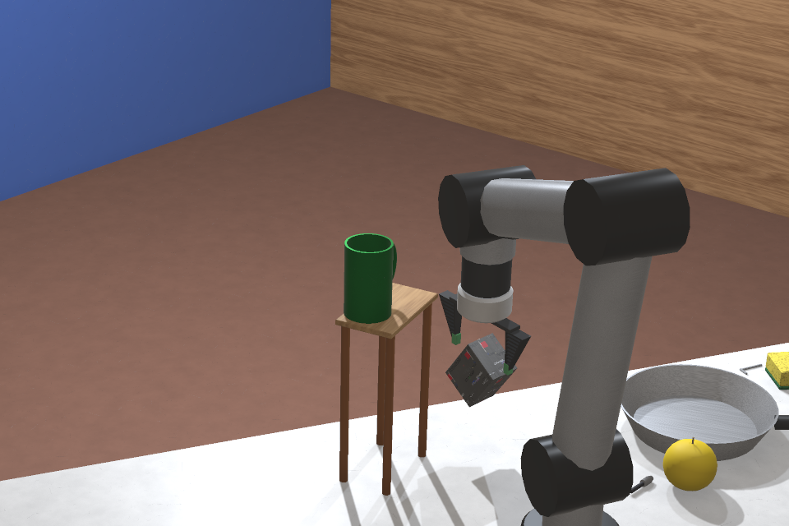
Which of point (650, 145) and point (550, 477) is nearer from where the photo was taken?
point (550, 477)

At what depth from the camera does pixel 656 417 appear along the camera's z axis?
2379 millimetres

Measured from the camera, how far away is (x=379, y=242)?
2.092 meters

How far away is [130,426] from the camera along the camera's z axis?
12.878 feet

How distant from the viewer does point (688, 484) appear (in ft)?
7.116

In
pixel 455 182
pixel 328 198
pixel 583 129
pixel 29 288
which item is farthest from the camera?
pixel 583 129

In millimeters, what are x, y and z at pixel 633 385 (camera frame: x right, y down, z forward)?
(370, 191, 2407)

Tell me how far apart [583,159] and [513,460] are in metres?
3.592

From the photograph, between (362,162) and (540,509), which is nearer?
(540,509)

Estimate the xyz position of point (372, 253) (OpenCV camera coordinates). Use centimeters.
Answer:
(-2.9, -1.2, 203.5)

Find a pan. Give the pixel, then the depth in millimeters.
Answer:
(699,408), 2405 millimeters

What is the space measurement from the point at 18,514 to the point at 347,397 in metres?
0.472

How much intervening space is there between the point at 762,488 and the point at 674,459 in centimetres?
14.5

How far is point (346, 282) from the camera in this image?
6.797ft

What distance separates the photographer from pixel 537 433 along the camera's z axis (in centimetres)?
233.3

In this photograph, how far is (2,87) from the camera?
16.769ft

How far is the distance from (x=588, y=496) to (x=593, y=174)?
3720 millimetres

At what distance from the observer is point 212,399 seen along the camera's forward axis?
406.1 centimetres
